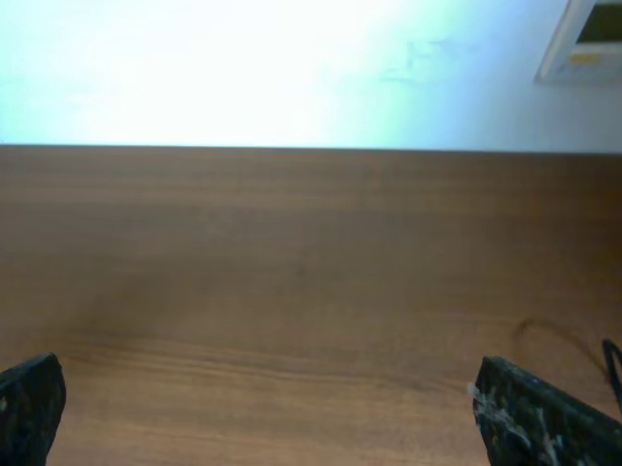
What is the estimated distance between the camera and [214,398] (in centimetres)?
46.4

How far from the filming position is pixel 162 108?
695mm

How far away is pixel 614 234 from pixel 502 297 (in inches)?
8.53

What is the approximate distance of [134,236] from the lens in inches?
24.16

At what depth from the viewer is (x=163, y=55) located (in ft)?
2.042

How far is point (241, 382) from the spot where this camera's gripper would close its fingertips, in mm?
413

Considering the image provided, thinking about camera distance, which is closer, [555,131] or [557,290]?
[557,290]

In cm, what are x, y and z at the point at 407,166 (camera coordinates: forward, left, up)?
(72.7, -16.1, 11.3)

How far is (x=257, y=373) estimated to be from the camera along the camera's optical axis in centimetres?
48.5

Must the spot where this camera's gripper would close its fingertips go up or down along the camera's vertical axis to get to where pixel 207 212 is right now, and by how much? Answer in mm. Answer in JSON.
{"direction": "up", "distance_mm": 66}

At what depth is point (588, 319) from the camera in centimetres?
54.6

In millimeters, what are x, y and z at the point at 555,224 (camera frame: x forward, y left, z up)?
(648, -355, 13)

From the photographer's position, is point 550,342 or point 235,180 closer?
point 550,342

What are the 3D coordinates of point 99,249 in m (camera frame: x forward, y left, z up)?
(0.595, 0.314, -0.024)

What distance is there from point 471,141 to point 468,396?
0.436 metres

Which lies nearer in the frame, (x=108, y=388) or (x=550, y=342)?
(x=108, y=388)

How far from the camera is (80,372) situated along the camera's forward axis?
1.561 ft

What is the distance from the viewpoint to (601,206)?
67.4 centimetres

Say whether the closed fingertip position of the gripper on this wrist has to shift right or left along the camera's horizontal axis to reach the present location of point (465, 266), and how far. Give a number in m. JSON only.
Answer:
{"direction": "right", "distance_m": 0.218}

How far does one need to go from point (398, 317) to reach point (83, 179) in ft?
1.845

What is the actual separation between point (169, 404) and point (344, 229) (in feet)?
1.095

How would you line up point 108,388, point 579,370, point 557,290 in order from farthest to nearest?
point 557,290
point 579,370
point 108,388

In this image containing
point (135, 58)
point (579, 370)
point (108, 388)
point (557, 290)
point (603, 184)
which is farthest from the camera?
point (603, 184)

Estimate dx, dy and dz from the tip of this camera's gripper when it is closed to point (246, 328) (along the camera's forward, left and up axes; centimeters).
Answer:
(42.7, 7.2, -8.5)

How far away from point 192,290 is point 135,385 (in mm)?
138

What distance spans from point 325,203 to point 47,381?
1.943 ft

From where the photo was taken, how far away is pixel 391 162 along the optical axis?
0.732 metres
